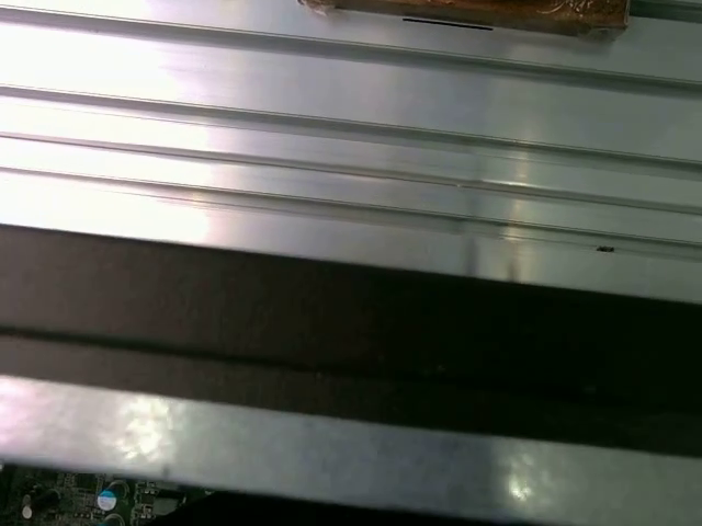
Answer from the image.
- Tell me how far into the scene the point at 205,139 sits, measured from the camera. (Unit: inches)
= 8.4
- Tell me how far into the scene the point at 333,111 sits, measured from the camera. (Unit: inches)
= 8.4
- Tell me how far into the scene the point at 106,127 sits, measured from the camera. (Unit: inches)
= 8.5
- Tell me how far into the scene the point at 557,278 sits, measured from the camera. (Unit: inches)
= 8.5
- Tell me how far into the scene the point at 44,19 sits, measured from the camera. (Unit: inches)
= 8.5
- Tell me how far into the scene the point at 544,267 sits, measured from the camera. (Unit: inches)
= 8.5
